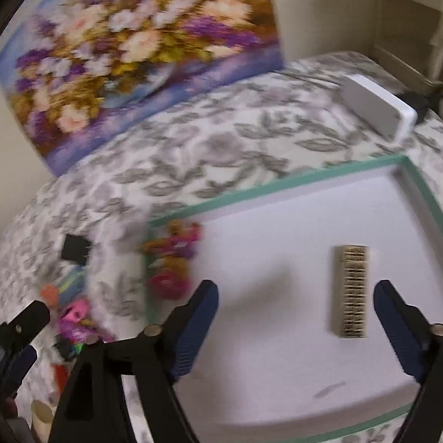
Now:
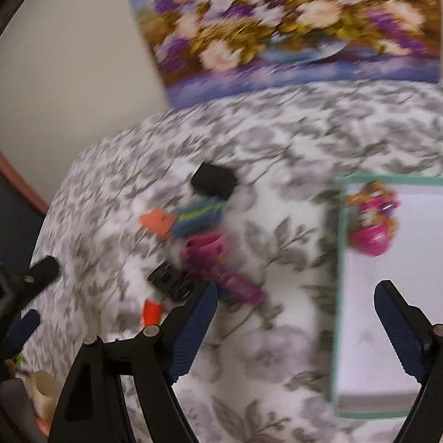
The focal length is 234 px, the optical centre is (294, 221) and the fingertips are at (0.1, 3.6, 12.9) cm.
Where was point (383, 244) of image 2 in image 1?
[179, 286]
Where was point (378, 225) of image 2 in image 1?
[167, 270]
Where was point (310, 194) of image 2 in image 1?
[135, 243]
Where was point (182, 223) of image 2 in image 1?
[62, 293]
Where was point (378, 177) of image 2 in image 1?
[183, 210]
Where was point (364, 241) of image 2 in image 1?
[156, 290]
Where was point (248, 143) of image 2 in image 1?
[96, 203]
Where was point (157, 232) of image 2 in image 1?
[52, 304]
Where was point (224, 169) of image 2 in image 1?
[79, 236]
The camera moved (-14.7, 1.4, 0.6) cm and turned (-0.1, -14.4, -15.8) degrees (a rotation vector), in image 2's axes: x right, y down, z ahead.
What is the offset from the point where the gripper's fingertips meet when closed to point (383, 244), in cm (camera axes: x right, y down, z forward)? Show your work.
Same point in image 1: (179, 286)
Lens distortion: too large to triangulate
Depth by eye ≈ 19.6 cm
Right of the camera ≈ 7.9 cm
Down from the camera ≈ 2.0 cm
From the fingertips = (right, down, depth) - fingertips = (7.9, 2.0, 19.6) - (0.1, 3.6, 12.9) = (7.8, -1.6, 6.7) cm
Between the fingers? no
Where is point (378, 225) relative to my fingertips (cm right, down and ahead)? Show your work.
Same point in image 1: (167, 270)
Lens distortion: too large to triangulate
Depth by eye ≈ 19.7 cm
Right of the camera ≈ 7.4 cm
Down from the camera ≈ 0.4 cm
From the fingertips = (right, down, depth) - fingertips = (7.4, 0.4, 19.7) - (0.1, 3.6, 12.9) = (7.3, -3.2, 6.8) cm
Between the fingers? no
